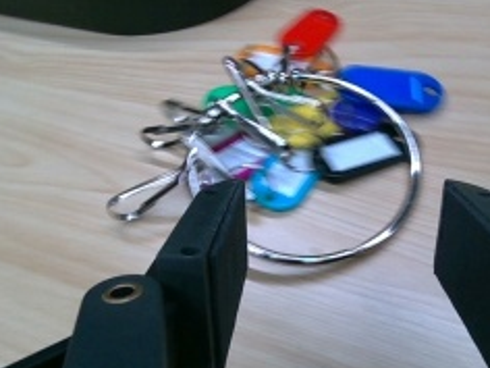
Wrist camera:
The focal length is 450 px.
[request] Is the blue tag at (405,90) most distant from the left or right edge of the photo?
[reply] left
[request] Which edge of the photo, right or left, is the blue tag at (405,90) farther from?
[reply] left
